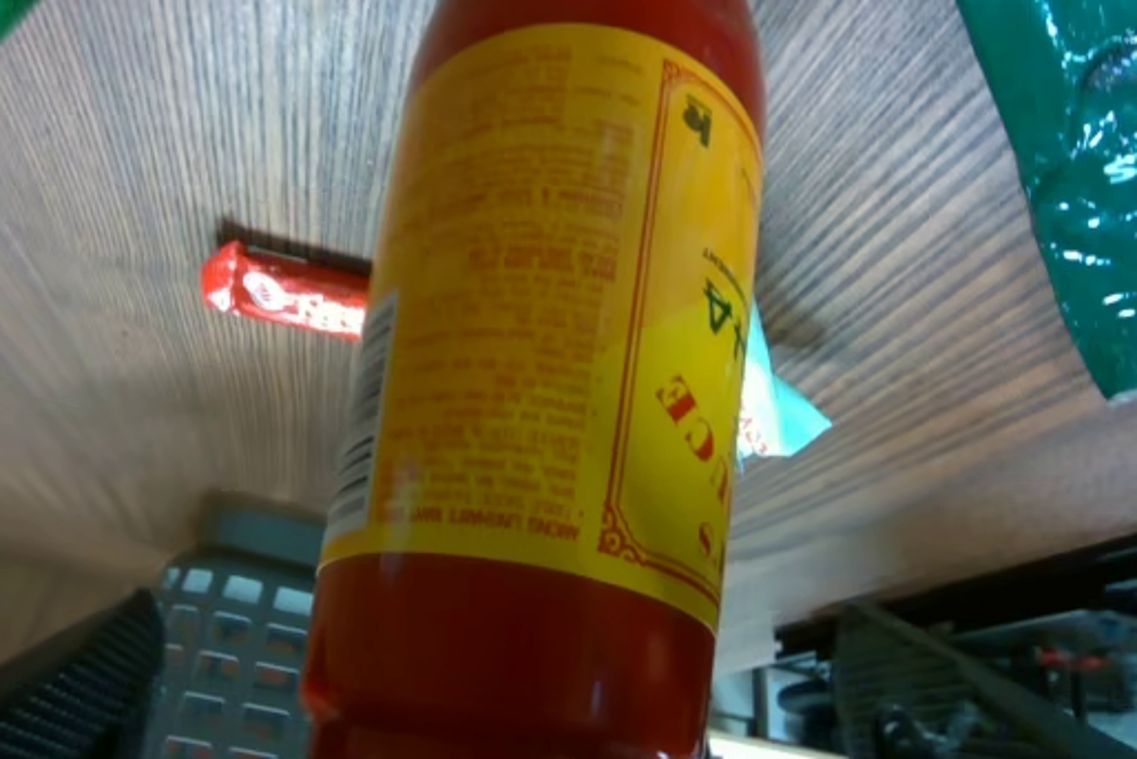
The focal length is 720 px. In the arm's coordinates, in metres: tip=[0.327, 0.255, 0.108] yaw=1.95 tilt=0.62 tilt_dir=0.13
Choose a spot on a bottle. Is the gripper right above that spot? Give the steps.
Bottle: pixel (516, 611)
Where the gripper would land: (594, 65)
Error right in the picture: about 0.003 m
Error up in the picture: about 0.019 m, after correcting for the viewing angle (in raw pixels, the point is below the landing spot)
Picture right, in the arm's axes = (cos(yaw), sin(yaw)) = (cos(1.95), sin(1.95)) = (-0.370, 0.929)
Picture up, in the arm's axes = (-sin(yaw), cos(yaw)) = (-0.929, -0.370)
Move = error right * picture right + error up * picture up = 0.003 * (-0.370, 0.929) + 0.019 * (-0.929, -0.370) = (-0.019, -0.004) m
New position = tip + move = (0.327, 0.255) + (-0.019, -0.004) = (0.308, 0.251) m
Length of the move = sqrt((-0.019)^2 + (-0.004)^2) = 0.019 m
Lined up (within 0.02 m)? 0.019 < 0.02, so yes
